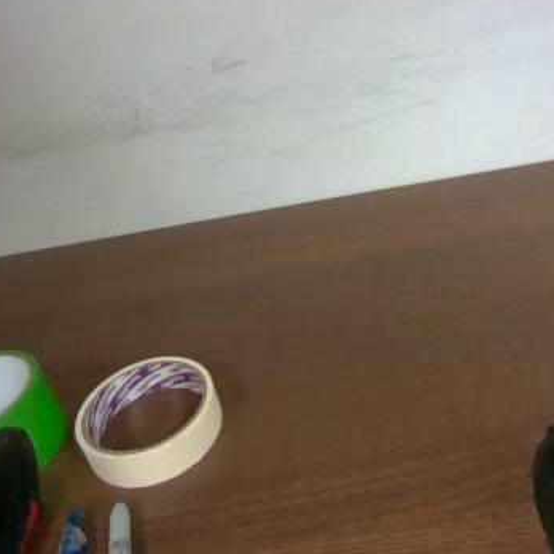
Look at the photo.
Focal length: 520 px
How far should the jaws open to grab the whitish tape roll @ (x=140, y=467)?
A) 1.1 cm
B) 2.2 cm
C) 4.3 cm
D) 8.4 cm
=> D
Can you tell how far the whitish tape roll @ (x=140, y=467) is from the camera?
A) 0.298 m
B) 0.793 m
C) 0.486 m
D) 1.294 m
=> A
